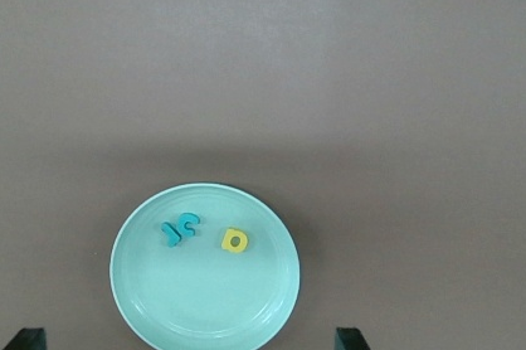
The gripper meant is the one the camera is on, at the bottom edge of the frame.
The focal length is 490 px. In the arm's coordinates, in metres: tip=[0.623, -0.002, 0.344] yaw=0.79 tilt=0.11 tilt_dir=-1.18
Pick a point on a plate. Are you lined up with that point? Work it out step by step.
Plate: at (203, 302)
Where the gripper would land: (227, 149)
Offset right in the picture ≈ -0.029 m
Offset up in the picture ≈ -0.168 m
Picture right, in the arm's axes = (cos(yaw), sin(yaw)) = (cos(0.79), sin(0.79)) = (0.704, 0.710)
Picture up, in the arm's axes = (-sin(yaw), cos(yaw)) = (-0.710, 0.704)
Move = offset right × picture right + offset up × picture up = -0.029 × (0.704, 0.710) + (-0.168) × (-0.710, 0.704) = (0.099, -0.139) m
Target = tip + move = (0.623, -0.002) + (0.099, -0.139) = (0.722, -0.141) m
Distance to move = √(0.099² + (-0.139)²) = 0.171 m
Lined up (within 0.02 m)? 0.171 ≥ 0.02, so no
